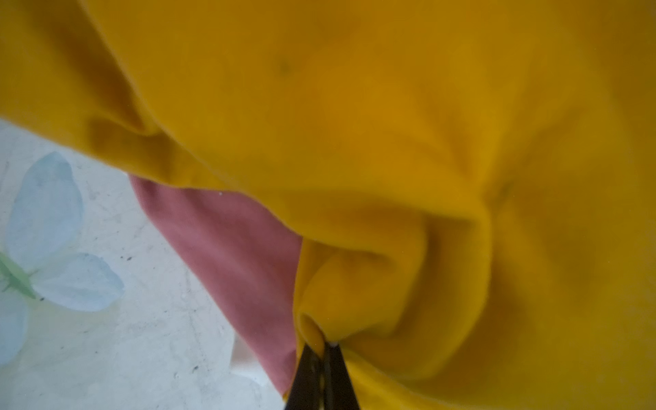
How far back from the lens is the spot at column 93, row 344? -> Around 12.9 centimetres.
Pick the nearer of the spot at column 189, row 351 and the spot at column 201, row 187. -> The spot at column 201, row 187, it seems.
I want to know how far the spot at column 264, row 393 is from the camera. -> Maybe 14.0 centimetres.
